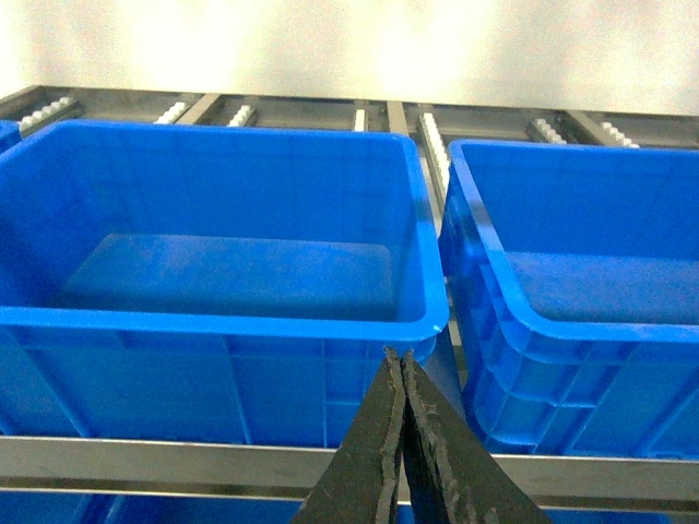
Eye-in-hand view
**Question:** Which one's closer to the fingers, the metal rack or the blue box at pixel (554, 392)?
**Answer:** blue box

